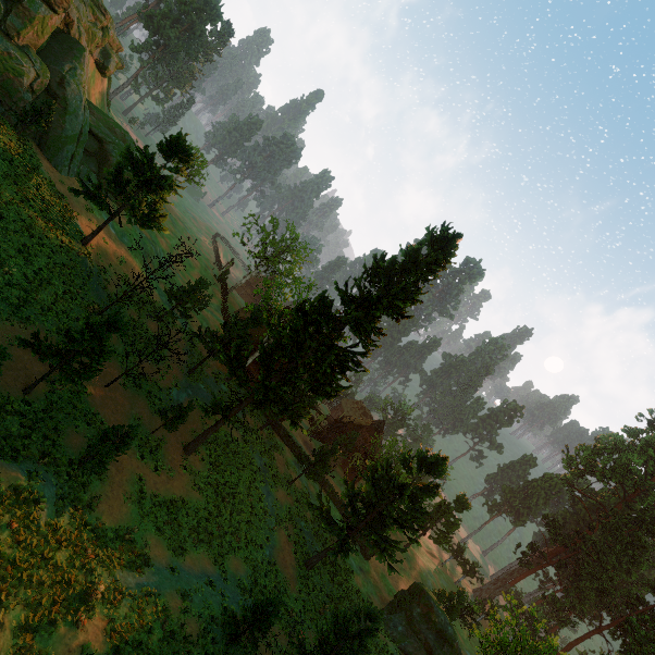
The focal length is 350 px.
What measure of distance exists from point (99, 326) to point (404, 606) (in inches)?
1338

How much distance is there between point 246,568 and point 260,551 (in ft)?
6.75

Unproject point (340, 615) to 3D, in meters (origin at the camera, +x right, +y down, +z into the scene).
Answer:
(0.63, 14.98, 18.16)

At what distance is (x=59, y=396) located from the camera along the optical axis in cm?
1884

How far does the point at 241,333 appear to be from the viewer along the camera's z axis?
30743 mm

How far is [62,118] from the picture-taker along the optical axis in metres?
29.3

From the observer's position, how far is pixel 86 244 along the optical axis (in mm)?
26451

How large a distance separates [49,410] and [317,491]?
2872 cm

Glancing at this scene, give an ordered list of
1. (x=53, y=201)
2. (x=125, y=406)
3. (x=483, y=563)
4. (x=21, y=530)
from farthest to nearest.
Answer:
(x=483, y=563) > (x=53, y=201) > (x=125, y=406) > (x=21, y=530)

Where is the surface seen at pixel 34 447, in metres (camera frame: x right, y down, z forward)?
(-13.41, 5.50, 15.74)

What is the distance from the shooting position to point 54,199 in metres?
26.0

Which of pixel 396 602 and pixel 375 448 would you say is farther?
pixel 375 448

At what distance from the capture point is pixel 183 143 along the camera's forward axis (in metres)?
24.8

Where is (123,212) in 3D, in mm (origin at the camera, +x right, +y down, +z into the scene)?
(-23793, -13346, 40174)

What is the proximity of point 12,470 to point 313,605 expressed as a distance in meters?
21.5

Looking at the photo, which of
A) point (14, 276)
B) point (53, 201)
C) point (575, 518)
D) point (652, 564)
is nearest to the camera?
point (14, 276)

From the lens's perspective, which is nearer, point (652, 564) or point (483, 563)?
point (652, 564)

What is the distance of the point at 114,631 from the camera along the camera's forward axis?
44.0 ft

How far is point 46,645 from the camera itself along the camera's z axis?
443 inches

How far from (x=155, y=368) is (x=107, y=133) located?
27.9 meters

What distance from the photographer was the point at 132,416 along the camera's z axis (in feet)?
76.6

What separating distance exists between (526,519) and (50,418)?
3390 inches

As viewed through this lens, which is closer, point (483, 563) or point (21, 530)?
point (21, 530)
